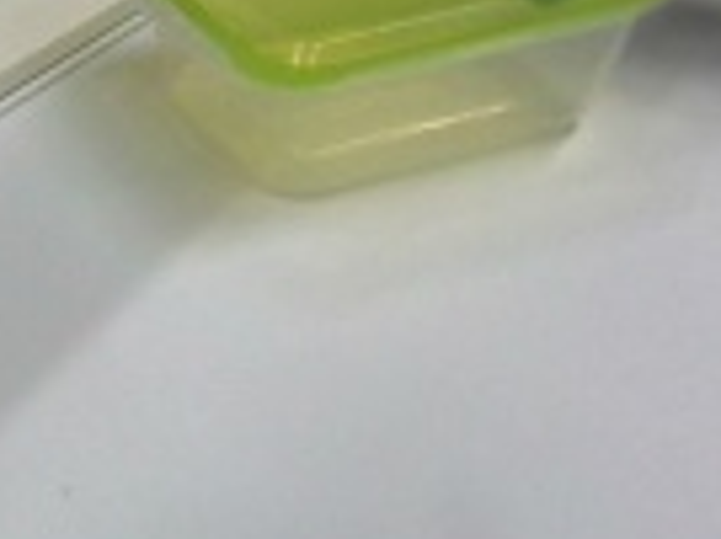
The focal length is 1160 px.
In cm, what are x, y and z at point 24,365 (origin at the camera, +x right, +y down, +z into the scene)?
(-8.0, 2.3, 26.9)

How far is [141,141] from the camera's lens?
0.36 m

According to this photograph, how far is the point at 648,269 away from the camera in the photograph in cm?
33.9

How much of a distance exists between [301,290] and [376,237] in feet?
0.11

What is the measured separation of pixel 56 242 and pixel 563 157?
0.17 m

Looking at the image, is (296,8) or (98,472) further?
(296,8)

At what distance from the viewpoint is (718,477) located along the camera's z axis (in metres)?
0.28

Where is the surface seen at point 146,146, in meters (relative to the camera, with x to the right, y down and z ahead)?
(-0.067, -0.038, 0.356)

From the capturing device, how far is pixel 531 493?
0.26 m

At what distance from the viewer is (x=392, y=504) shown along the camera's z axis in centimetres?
25.5

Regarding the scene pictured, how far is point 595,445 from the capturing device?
0.28m

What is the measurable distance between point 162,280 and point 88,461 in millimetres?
67

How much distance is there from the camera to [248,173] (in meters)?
0.35

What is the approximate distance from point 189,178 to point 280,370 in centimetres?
8.6

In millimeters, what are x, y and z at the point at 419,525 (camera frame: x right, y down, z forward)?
(10, 52, 251)

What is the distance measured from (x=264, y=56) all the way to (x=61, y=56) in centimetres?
10.1

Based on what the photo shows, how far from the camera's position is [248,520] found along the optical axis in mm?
244

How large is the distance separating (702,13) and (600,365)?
0.810 feet

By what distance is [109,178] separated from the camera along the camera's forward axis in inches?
13.33
